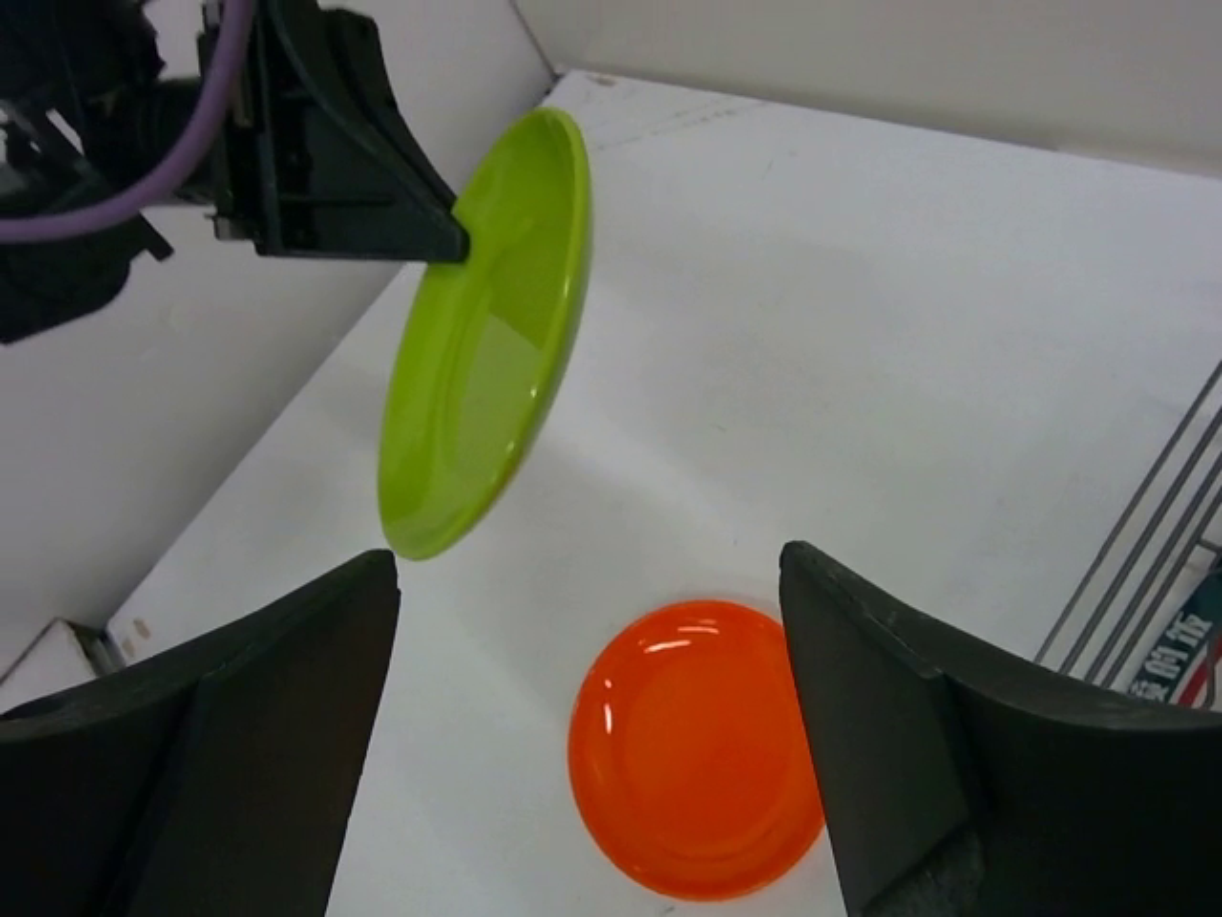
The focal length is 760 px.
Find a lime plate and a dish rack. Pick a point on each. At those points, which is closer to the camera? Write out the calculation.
Lime plate: pixel (482, 362), depth ≈ 27.5 cm
Dish rack: pixel (1138, 629), depth ≈ 35.1 cm
Depths: 27.5 < 35.1
Closer: lime plate
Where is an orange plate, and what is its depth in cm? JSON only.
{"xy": [690, 759], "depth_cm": 40.4}
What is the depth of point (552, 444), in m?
0.550
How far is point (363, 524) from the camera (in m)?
0.594
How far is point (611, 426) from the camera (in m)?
0.536
